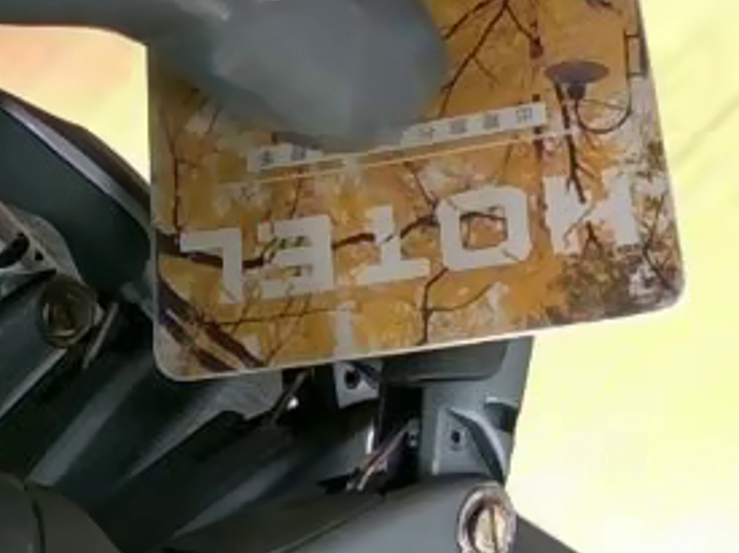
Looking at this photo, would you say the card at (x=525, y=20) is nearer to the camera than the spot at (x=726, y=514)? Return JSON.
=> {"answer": true}
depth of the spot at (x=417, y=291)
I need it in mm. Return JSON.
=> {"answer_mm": 124}
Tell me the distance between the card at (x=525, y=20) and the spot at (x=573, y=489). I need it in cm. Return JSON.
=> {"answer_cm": 20.7}
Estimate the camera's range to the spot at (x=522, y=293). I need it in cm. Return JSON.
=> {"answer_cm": 12.3}
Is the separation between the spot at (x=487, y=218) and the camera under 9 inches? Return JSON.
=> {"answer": true}
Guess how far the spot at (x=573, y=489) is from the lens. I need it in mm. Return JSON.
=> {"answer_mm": 308}
